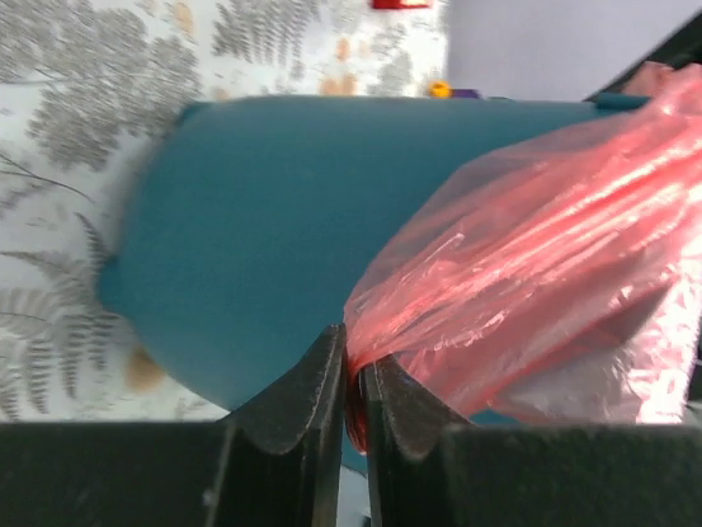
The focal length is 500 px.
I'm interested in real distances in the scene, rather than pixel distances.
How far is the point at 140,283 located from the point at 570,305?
216 millimetres

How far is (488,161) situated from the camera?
6.73 inches

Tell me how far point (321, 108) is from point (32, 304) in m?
0.18

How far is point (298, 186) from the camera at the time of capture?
215mm

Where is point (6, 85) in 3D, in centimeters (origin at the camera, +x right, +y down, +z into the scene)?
(-15.6, -8.0, 22.7)

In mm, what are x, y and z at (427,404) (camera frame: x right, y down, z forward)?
(13, 25, 86)

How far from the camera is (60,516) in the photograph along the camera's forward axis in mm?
30

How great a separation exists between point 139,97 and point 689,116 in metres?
0.27

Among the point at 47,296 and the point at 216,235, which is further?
the point at 47,296

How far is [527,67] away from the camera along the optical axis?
0.77 m

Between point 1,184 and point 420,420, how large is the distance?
0.794ft

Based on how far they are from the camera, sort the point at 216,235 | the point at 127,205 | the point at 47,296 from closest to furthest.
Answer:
1. the point at 216,235
2. the point at 47,296
3. the point at 127,205

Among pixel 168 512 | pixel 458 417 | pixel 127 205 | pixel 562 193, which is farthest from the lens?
pixel 127 205

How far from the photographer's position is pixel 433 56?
724mm

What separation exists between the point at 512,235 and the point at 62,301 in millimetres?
244

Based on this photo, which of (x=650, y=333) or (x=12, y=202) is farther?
(x=12, y=202)

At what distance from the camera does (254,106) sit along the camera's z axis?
0.28m

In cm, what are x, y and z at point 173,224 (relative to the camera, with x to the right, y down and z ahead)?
(-8.8, -1.9, 24.8)

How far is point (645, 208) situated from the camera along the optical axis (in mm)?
150

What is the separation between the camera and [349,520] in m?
0.84

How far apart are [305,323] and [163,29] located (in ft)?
0.68

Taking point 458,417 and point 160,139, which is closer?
point 458,417

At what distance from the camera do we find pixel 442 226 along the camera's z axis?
6.12 inches
